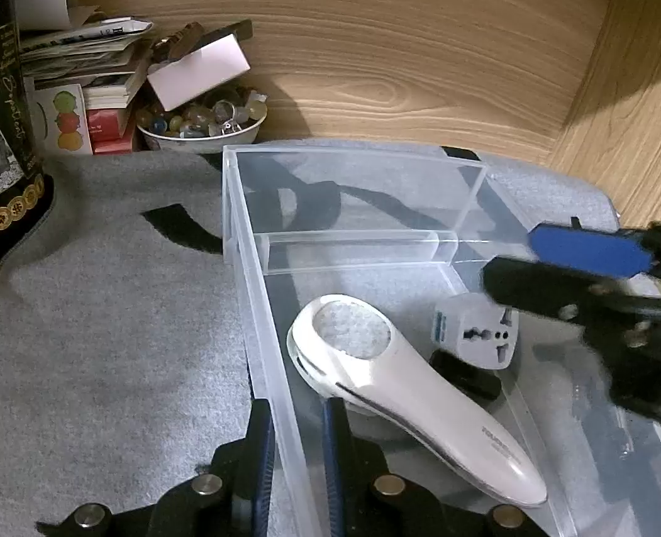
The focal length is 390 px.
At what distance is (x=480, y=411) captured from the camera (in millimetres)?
156

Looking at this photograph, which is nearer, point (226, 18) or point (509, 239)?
point (509, 239)

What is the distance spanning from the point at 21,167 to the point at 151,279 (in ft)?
0.347

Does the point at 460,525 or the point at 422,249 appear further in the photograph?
the point at 422,249

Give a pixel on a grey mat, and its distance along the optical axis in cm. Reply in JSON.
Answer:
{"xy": [100, 348], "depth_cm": 16.9}

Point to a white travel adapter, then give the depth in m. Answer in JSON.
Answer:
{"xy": [480, 332], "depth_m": 0.191}

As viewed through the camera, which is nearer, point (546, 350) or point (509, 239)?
point (509, 239)

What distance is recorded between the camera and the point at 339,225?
23.3 cm

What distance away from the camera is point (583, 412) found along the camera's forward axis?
0.198 meters

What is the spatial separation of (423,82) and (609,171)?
0.262 metres

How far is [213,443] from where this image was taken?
150 millimetres

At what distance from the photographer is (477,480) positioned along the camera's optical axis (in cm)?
13.6

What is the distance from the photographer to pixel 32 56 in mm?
158

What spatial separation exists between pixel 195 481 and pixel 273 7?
361 millimetres

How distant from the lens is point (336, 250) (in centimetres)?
24.7

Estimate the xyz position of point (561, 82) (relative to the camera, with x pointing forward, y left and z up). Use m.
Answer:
(0.401, -0.307, 0.255)

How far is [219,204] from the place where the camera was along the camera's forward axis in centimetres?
25.6

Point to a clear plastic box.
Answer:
(238, 209)

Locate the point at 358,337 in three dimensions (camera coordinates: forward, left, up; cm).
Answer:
(16.1, -1.2, -2.9)

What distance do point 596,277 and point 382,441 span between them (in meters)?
0.118
